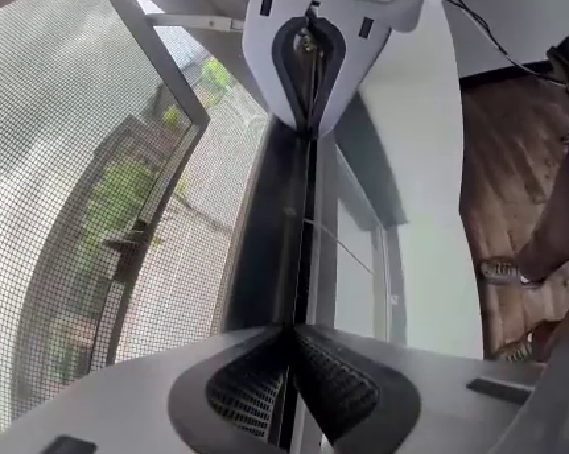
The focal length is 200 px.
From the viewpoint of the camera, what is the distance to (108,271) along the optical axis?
0.276m

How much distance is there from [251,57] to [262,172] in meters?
0.080

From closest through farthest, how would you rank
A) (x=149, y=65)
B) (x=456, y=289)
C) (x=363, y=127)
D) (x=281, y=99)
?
(x=281, y=99) < (x=149, y=65) < (x=363, y=127) < (x=456, y=289)

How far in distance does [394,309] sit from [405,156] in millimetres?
615

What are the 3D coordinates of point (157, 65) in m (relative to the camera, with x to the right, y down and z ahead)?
(-0.286, -0.367, 0.335)

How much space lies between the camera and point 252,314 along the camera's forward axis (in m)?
0.107

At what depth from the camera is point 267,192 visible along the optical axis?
13.3cm

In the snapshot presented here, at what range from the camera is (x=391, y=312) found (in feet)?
2.465

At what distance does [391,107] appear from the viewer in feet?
1.396

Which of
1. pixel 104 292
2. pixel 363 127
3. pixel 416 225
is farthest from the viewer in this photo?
pixel 416 225

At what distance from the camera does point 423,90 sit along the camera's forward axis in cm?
36.6

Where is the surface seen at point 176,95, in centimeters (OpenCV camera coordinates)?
(-26.2, -31.9, 40.1)

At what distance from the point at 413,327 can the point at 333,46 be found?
3.027 ft

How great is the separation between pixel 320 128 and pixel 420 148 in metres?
0.554

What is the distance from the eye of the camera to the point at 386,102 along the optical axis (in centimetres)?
41.8

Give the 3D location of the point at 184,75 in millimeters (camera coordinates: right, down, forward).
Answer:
(-240, -363, 383)

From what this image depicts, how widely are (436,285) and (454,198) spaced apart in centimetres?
36.8

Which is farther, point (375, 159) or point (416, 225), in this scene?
point (416, 225)

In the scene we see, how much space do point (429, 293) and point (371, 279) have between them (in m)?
0.268

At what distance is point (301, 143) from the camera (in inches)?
6.10

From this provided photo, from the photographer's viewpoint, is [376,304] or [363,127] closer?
[363,127]

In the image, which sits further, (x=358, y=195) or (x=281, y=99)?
(x=358, y=195)

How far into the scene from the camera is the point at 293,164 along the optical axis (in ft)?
0.481
